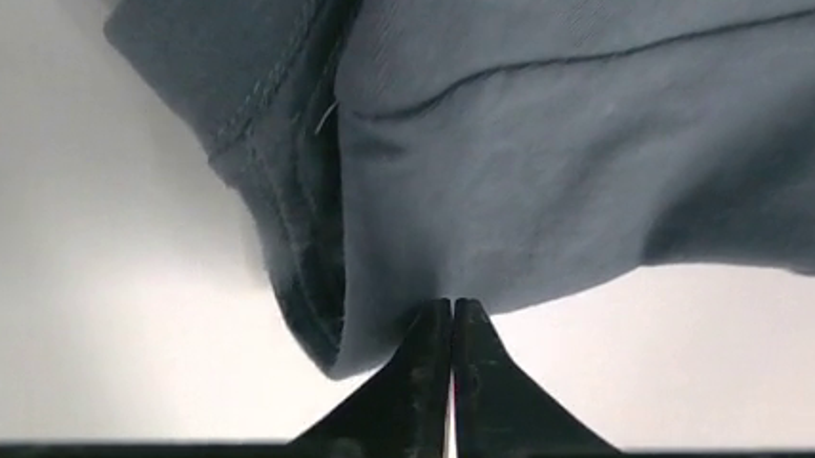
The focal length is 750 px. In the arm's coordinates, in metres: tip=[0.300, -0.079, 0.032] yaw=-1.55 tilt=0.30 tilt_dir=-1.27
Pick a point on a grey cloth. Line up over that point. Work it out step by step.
Grey cloth: at (709, 12)
Spot straight below the gripper: (419, 233)
Error right in the image ≈ 0.053 m
Error up in the image ≈ 0.050 m
Image right, in the arm's axes = (cos(yaw), sin(yaw)) = (cos(-1.55), sin(-1.55)) = (0.021, -1.000)
Image up, in the arm's axes = (-sin(yaw), cos(yaw)) = (1.000, 0.021)
Move = error right * image right + error up * image up = 0.053 * (0.021, -1.000) + 0.050 * (1.000, 0.021) = (0.051, -0.052) m
New position = tip + move = (0.300, -0.079) + (0.051, -0.052) = (0.351, -0.131) m
Distance to move = sqrt(0.051^2 + (-0.052)^2) = 0.073 m
Lined up before moving (within 0.02 m)? 0.073 >= 0.02, so no
